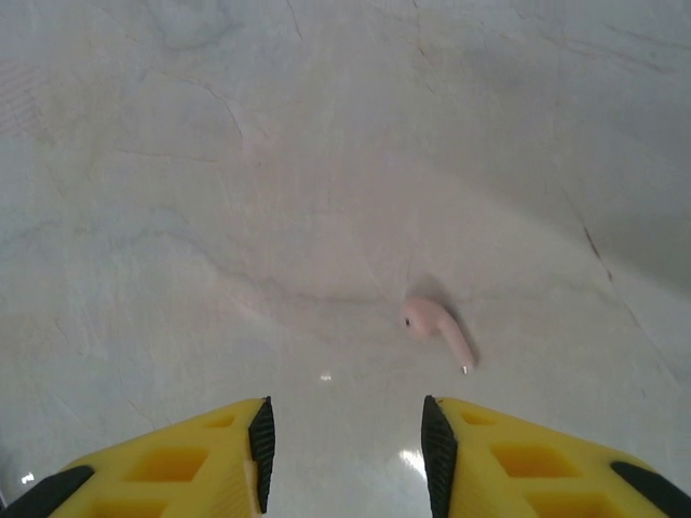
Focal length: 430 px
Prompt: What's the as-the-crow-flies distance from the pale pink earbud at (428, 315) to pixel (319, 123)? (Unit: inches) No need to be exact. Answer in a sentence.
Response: The pale pink earbud at (428, 315) and pixel (319, 123) sit about 4 in from each other.

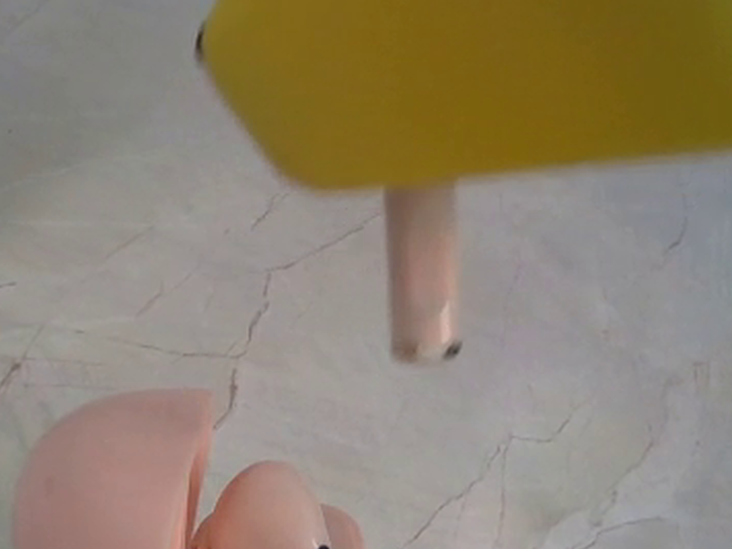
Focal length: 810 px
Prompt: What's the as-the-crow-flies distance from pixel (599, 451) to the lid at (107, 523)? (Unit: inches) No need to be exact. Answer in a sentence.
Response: Pixel (599, 451) and the lid at (107, 523) sit about 9 in from each other.

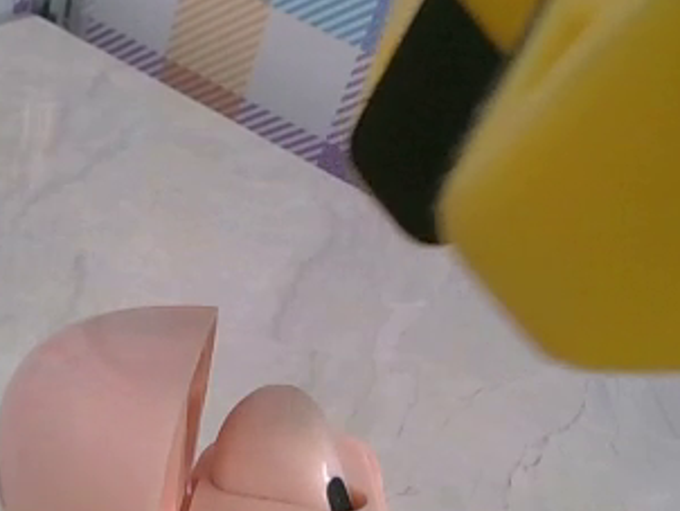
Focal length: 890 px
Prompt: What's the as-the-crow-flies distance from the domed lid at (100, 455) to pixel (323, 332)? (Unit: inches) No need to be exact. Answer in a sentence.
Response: The domed lid at (100, 455) and pixel (323, 332) sit about 19 in from each other.

